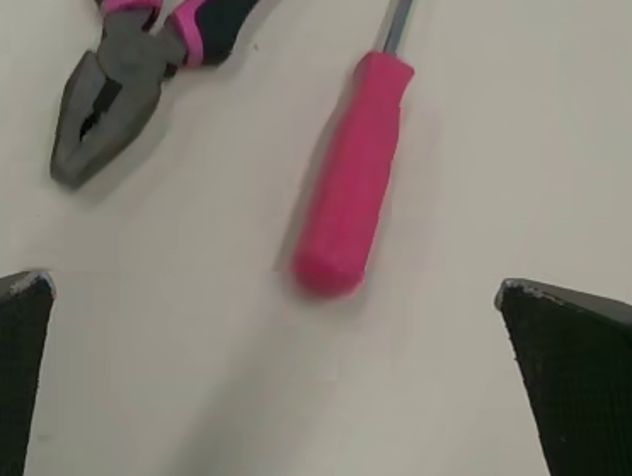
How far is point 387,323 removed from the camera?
205 millimetres

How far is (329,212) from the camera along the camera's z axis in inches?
7.68

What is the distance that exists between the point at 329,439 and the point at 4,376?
0.406 feet

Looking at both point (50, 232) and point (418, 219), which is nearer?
point (50, 232)

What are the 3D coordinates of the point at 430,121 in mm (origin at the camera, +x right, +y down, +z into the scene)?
(38, -40, 237)

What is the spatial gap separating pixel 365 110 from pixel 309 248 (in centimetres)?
5.3

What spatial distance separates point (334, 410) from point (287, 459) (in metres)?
0.020

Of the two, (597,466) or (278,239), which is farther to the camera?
(278,239)

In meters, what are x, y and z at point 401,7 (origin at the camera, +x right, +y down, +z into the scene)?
(0.030, -0.083, 0.248)

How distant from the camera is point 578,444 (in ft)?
0.282

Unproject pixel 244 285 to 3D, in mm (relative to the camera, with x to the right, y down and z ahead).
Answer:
(-21, 14, 195)

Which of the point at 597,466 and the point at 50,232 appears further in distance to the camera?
the point at 50,232

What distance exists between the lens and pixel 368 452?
0.188 metres

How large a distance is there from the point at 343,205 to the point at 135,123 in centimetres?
6.6

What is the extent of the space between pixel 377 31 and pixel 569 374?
7.12 inches

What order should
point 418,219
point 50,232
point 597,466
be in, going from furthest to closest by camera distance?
point 418,219
point 50,232
point 597,466

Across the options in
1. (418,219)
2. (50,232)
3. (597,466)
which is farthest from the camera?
(418,219)

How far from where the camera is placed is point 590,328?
85 mm

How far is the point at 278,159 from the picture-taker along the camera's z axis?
0.704 ft

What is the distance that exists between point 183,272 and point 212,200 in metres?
0.025

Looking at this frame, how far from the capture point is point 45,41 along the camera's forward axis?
199mm

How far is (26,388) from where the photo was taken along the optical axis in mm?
86

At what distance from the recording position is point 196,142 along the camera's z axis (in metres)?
0.207
